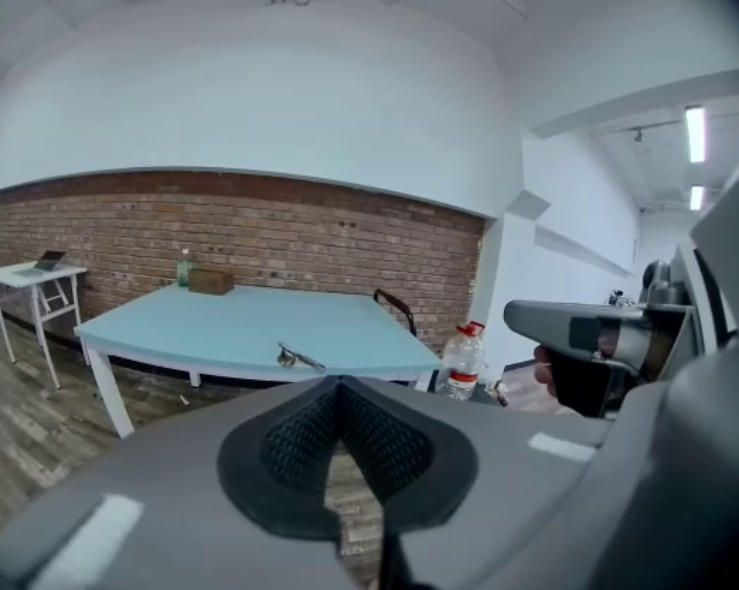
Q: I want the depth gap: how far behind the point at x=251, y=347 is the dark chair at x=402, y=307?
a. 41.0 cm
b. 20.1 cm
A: a
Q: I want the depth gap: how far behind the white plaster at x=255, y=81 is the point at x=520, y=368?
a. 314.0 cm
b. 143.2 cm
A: b
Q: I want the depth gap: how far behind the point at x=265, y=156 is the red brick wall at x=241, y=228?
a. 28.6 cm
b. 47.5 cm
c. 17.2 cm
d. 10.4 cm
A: c
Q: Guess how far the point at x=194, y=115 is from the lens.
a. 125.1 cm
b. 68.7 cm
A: b
